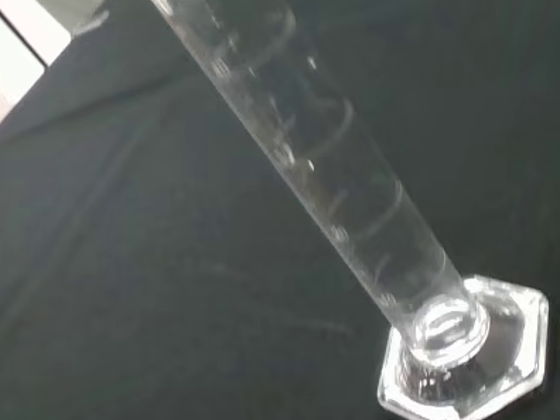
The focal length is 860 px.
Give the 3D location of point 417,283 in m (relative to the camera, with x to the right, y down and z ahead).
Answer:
(0.041, 0.022, 0.257)

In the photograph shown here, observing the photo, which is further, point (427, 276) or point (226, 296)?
point (226, 296)

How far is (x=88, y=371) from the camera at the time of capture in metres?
0.412

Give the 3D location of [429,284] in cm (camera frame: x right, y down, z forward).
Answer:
(4.5, 2.3, 25.9)

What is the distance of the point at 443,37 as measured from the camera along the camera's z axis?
456 mm

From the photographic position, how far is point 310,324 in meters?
0.343

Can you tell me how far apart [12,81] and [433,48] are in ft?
9.126

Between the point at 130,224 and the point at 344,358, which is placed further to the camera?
the point at 130,224

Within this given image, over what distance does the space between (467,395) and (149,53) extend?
51.5 centimetres

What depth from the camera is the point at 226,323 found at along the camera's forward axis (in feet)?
1.234

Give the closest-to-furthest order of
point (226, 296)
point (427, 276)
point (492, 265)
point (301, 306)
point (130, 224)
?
point (427, 276) < point (492, 265) < point (301, 306) < point (226, 296) < point (130, 224)

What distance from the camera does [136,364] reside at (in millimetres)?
394

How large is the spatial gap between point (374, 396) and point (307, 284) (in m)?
0.079

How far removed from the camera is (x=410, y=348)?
0.915ft

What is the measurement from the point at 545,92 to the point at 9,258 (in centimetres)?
36.0

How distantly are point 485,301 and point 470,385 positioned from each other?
0.104ft

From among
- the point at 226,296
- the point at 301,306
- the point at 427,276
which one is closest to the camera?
the point at 427,276

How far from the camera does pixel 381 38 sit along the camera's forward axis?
0.496 m

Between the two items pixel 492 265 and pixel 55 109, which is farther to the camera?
pixel 55 109

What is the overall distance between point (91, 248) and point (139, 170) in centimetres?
6.8

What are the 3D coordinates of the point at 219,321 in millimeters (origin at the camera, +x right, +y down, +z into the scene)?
(-26, 49, 380)

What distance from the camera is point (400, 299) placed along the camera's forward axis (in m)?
0.259

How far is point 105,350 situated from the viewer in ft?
1.371
